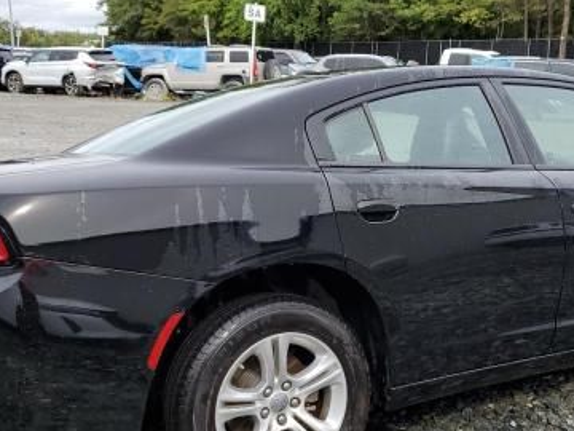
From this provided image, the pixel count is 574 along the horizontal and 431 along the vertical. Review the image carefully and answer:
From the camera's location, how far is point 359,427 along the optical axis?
2.78m

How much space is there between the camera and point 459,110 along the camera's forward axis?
10.4ft

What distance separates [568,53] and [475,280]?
34.7 metres

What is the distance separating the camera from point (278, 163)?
2724 mm

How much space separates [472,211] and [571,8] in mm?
39801

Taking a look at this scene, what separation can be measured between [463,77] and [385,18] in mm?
48868

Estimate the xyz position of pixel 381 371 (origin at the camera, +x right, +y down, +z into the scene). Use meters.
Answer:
(0.35, 0.57, 2.90)

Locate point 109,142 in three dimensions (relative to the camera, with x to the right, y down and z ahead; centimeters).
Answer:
(-68, -28, 318)

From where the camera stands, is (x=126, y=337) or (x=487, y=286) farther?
(x=487, y=286)

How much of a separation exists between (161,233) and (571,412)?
1.97m

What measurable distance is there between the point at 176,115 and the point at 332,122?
71 cm

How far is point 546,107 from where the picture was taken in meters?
3.38

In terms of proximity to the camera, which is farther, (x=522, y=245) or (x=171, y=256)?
(x=522, y=245)

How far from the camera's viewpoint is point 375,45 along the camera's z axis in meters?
48.3

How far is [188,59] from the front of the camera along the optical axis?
28322mm

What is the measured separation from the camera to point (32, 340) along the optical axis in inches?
93.1

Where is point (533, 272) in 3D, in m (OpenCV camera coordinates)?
(0.97, 0.22, 3.05)

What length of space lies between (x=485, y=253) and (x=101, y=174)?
141 cm

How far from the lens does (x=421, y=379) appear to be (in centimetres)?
294

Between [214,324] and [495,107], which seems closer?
[214,324]

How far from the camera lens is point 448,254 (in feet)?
9.44
